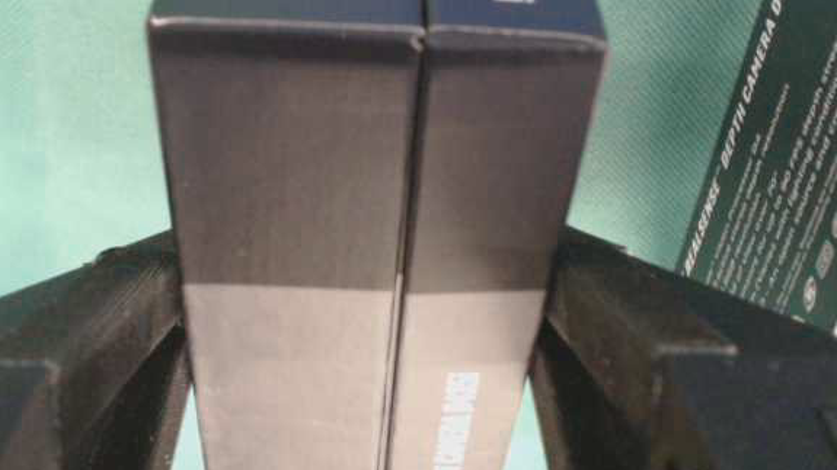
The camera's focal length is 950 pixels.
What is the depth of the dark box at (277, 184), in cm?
11.2
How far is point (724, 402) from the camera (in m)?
0.084
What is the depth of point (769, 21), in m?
0.211
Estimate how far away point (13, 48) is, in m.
0.254
